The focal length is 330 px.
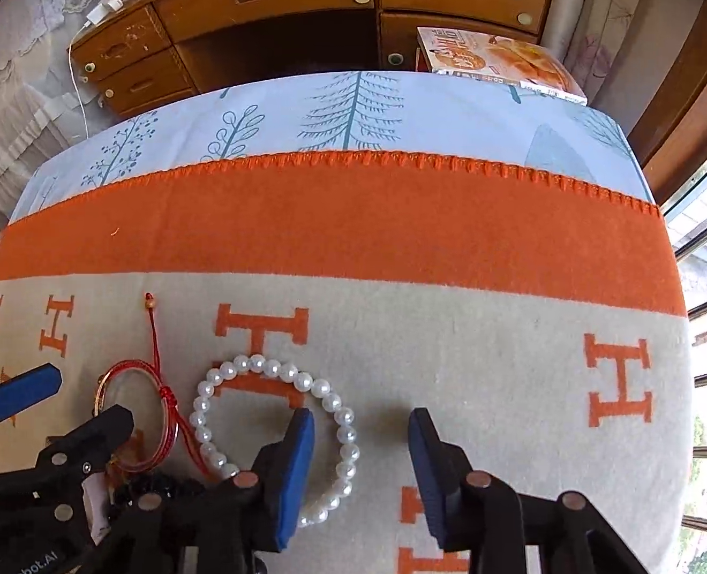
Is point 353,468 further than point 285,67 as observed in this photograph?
No

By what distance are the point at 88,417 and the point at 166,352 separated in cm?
7.5

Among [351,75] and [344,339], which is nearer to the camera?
[344,339]

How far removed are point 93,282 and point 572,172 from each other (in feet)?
1.015

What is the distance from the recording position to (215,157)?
0.624 ft

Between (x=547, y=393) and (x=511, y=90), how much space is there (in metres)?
0.214

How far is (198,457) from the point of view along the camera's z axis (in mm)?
121

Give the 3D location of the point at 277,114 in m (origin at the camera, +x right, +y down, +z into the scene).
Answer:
(-0.052, -0.120, 0.199)

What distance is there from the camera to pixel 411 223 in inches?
6.02

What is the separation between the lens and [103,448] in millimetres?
90

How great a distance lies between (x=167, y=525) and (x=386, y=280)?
4.82 inches

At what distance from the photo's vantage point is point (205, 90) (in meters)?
0.745

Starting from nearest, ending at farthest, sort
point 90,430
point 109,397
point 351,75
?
point 90,430 < point 109,397 < point 351,75

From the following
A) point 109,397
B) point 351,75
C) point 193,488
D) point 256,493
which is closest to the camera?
point 256,493

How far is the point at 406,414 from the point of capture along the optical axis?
12.2 centimetres

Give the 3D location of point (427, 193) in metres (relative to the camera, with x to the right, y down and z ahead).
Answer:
(0.037, -0.048, 0.159)

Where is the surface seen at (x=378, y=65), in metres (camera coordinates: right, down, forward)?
(0.056, -0.549, 0.668)

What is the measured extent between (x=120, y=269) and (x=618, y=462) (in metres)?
0.293

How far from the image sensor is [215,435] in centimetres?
12.5

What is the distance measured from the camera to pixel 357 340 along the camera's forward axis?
13.5cm

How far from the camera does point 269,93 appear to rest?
0.697 feet

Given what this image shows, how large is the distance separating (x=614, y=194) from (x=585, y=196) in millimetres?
28

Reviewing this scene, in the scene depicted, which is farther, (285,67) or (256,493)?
(285,67)
